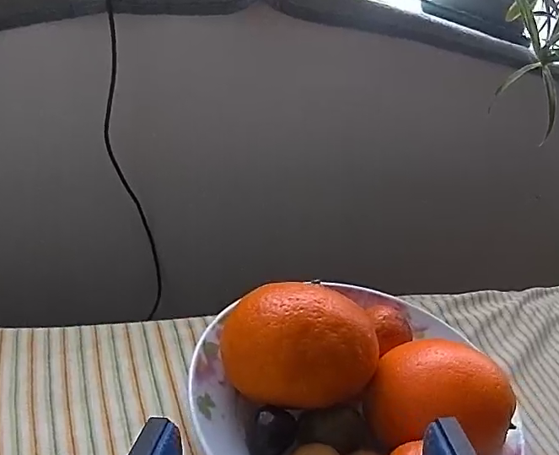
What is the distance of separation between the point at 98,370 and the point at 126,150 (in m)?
0.21

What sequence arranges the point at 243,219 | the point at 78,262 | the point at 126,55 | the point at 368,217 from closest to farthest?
1. the point at 126,55
2. the point at 78,262
3. the point at 243,219
4. the point at 368,217

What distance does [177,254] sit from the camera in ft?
1.62

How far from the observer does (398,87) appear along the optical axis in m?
0.48

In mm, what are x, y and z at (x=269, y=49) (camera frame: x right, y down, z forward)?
(-9, -148, 414)

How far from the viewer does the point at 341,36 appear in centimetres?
42.9

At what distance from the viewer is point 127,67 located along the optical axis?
0.38 metres

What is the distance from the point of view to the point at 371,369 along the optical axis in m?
0.23

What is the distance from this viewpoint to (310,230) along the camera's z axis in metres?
0.54

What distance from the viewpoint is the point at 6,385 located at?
232 mm

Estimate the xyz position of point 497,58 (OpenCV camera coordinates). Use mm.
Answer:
(226, -184, 493)

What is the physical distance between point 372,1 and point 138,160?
247 mm

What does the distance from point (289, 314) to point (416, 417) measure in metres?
0.07

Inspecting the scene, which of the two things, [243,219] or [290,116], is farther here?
[243,219]

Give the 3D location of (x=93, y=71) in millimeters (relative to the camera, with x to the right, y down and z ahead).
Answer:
(-143, -123, 369)

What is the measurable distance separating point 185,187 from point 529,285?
1.878 feet

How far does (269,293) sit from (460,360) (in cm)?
9.3

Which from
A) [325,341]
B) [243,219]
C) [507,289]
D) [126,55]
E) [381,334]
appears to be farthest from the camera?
[507,289]

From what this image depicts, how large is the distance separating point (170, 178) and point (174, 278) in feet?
0.37

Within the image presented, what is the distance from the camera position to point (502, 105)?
53.0 centimetres

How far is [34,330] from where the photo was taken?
0.889ft

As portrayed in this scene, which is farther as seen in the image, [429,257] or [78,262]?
[429,257]

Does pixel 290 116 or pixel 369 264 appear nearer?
pixel 290 116
